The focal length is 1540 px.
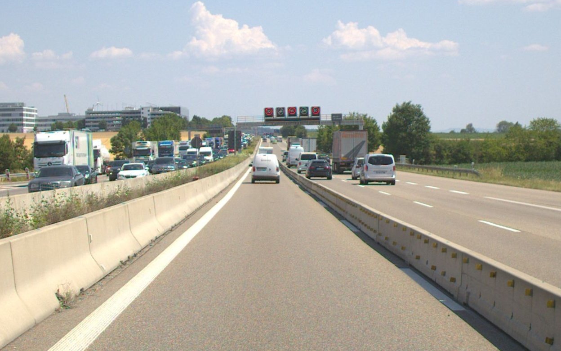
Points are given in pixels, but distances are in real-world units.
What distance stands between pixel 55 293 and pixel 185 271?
20.4 feet

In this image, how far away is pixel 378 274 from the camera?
21.2m

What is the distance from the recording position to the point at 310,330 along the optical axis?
46.4 feet

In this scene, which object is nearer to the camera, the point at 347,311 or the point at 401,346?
the point at 401,346

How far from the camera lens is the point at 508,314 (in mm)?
14135

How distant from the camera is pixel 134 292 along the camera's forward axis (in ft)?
59.5

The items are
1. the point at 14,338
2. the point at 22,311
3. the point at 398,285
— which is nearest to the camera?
the point at 14,338

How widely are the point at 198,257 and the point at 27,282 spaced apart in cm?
1070

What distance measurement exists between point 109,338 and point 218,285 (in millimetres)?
5590

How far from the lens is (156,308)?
1616cm

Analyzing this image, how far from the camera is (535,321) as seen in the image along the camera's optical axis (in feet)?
42.1

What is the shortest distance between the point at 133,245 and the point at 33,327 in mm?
10046

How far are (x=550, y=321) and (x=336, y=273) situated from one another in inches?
371

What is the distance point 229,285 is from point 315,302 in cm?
232

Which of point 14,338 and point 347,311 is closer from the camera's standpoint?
point 14,338

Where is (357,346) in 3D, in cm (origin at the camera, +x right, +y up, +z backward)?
(64, -142, -1287)

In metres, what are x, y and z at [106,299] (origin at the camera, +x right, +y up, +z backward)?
(-1.97, -1.39, -17.45)

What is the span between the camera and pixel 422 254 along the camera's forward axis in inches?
900

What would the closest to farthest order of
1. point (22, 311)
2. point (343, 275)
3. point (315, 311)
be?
1. point (22, 311)
2. point (315, 311)
3. point (343, 275)

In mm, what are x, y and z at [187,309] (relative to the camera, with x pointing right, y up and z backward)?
(-983, -1406, -16220)

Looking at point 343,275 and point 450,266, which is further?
point 343,275

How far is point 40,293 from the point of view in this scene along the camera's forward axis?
14794mm

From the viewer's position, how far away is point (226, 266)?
22805 mm
